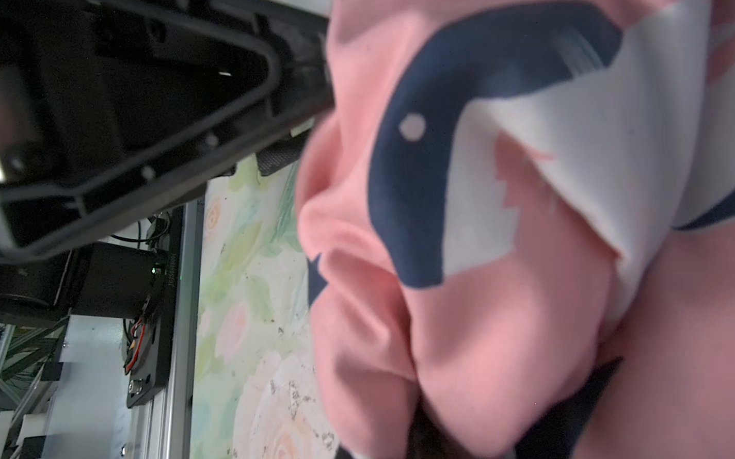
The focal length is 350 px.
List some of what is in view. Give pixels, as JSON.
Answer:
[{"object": "shorts", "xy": [469, 323]}]

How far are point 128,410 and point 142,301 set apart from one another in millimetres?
101

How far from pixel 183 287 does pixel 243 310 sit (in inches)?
4.82

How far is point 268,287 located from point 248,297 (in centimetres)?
2.6

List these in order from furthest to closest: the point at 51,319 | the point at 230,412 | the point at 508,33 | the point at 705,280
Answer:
the point at 51,319, the point at 230,412, the point at 705,280, the point at 508,33

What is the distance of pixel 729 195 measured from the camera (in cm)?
7.2

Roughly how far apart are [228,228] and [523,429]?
26.5cm

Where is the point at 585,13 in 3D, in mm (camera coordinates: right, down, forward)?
(36, -33, 54)

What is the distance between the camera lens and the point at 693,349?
73 mm

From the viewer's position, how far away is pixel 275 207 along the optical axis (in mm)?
243

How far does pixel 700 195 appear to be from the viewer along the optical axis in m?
0.07

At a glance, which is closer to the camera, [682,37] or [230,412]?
[682,37]

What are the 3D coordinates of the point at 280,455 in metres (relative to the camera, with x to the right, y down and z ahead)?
(-0.044, 0.105, 0.181)

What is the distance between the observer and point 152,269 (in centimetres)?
34.0

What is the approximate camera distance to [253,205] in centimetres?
26.9

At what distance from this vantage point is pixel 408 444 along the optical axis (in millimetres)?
76

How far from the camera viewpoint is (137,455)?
0.31 meters

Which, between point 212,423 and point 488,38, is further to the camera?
point 212,423
